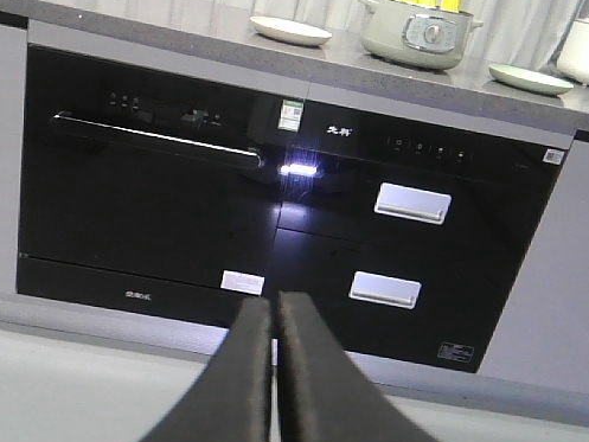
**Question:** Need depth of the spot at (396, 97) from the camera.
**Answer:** The camera is 1.24 metres from the spot at (396, 97).

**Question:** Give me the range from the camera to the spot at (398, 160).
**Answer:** That's 1.31 metres.

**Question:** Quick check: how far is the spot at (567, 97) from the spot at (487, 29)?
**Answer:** Approximately 0.50 metres.

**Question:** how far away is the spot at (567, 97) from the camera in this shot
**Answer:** That's 1.39 metres.

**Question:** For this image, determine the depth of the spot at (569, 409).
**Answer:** Maybe 1.63 metres.

